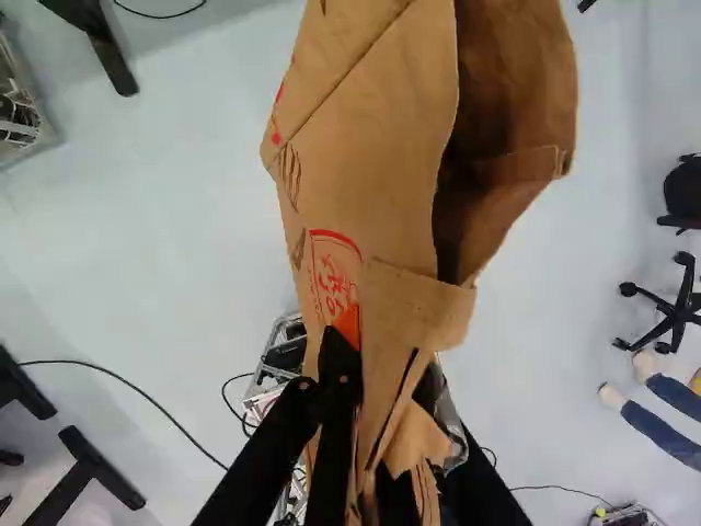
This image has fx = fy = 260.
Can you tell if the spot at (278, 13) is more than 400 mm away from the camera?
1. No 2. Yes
2. Yes

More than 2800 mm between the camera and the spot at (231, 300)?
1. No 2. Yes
1. No

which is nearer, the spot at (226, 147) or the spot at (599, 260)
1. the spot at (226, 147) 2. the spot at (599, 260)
1. the spot at (226, 147)

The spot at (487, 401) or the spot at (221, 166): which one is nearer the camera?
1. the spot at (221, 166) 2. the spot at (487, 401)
1. the spot at (221, 166)

